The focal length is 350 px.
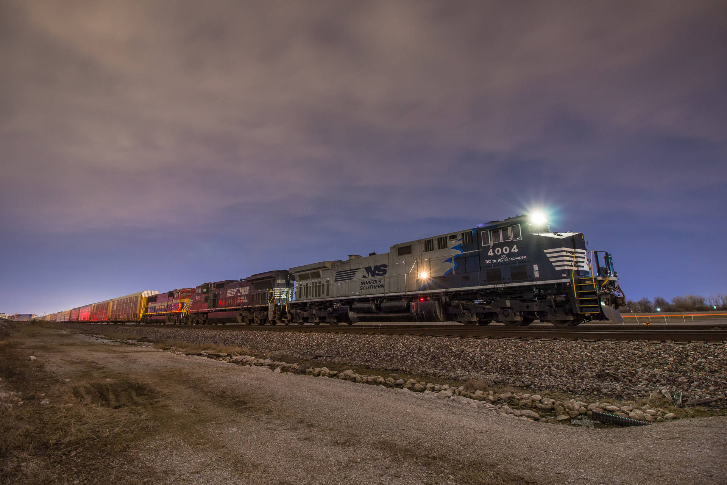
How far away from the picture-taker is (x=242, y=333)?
1820 cm

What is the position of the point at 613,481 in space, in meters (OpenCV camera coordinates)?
(2.02, 1.93, 2.83)

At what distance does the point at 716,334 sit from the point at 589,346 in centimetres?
369

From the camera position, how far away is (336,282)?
21.7 meters

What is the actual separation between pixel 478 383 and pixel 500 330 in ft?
19.2

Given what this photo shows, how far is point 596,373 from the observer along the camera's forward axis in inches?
269

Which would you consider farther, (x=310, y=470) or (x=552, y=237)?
(x=552, y=237)

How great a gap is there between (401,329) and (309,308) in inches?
371

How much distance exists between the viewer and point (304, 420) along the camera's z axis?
445 centimetres

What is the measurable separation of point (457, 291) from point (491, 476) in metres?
13.0

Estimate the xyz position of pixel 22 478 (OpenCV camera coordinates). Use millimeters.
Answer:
(-2752, 1905, 2832)

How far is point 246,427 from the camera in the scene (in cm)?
416

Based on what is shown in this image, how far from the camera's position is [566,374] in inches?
277

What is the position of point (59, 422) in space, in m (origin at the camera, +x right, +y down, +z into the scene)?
(-3.73, 2.20, 4.30)

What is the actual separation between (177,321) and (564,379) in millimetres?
39527

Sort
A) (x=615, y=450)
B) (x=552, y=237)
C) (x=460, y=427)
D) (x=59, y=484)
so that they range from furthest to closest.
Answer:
(x=552, y=237)
(x=460, y=427)
(x=615, y=450)
(x=59, y=484)

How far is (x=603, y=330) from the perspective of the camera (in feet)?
37.1

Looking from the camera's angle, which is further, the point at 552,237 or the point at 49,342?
the point at 49,342

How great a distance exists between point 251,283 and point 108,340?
10044mm

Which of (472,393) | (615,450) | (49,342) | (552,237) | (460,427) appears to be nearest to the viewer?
(615,450)

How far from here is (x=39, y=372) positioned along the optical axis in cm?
816

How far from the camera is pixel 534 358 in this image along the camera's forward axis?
26.2 ft
